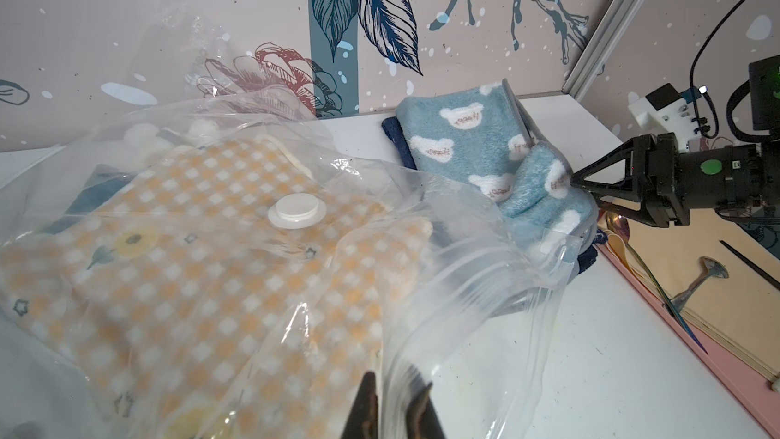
fingertip-to-beige patterned cloth at (213, 316) lateral offset (centimeters; count right as positive) ... -14.4
gripper advance to level with the beige patterned cloth at (213, 316) (centimeters) ... 12.7
